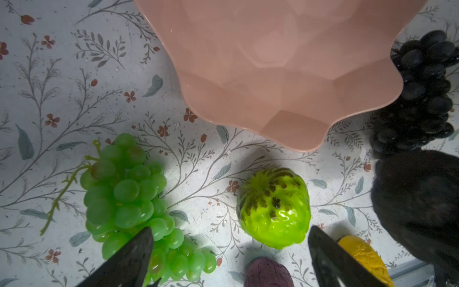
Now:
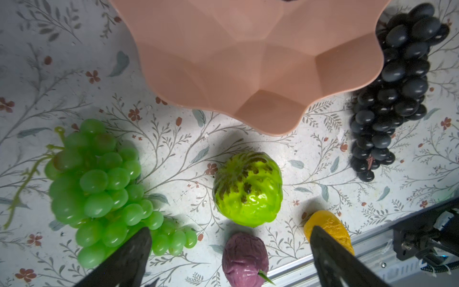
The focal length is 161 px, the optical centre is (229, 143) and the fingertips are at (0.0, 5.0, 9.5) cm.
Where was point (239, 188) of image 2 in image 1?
[267, 202]
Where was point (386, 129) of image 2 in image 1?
[412, 148]
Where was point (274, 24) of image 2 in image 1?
[293, 51]
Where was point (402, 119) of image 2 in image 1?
[428, 137]
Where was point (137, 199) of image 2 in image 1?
[160, 213]
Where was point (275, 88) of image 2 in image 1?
[297, 108]
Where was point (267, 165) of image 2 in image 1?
[295, 180]
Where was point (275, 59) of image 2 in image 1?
[296, 80]
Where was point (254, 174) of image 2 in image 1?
[282, 189]
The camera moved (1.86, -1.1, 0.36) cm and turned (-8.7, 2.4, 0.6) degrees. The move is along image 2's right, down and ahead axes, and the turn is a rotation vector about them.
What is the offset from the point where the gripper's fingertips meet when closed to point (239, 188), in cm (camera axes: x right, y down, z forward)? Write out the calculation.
Same point in image 1: (267, 202)
Lens distortion: small
Corrected for the turn = (267, 202) rotated by (8.7, -2.4, -0.6) degrees = (259, 175)
Shift in x = 259 - 239 = 20 px
Pixels from centre = 259 - 229 = 30 px
Depth = (focal length · move right - pixels from centre · move ahead) / shift = (161 · 1.86 - 30 · 0.36) / 20 = (299.46 - 10.8) / 20 = 288.66 / 20 = 14.4 cm
Right of the camera ≈ 0.9 cm
Down from the camera ≈ 3.8 cm
Offset = (right, down, depth) - fingertips = (0.9, 3.8, 14.4) - (0.0, 5.0, 9.5) = (0.9, -1.2, 4.9) cm
Between the fingers? no
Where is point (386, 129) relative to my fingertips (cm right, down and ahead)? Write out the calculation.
Same point in image 1: (412, 148)
Lens distortion: small, but non-square pixels can throw off triangulation
Estimated depth ≈ 18.8 cm
Right of the camera ≈ 18.5 cm
Down from the camera ≈ -1.5 cm
Offset = (right, down, depth) - fingertips = (18.5, -1.5, 18.8) - (0.0, 5.0, 9.5) = (18.5, -6.5, 9.3) cm
Between the fingers? no
